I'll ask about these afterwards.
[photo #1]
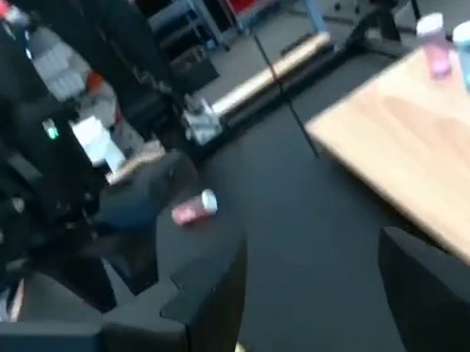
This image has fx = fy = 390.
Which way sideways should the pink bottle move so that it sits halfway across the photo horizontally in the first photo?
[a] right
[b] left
b
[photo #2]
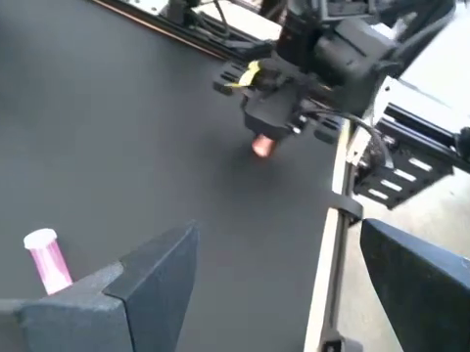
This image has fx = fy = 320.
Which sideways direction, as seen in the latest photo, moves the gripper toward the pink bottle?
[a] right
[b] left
b
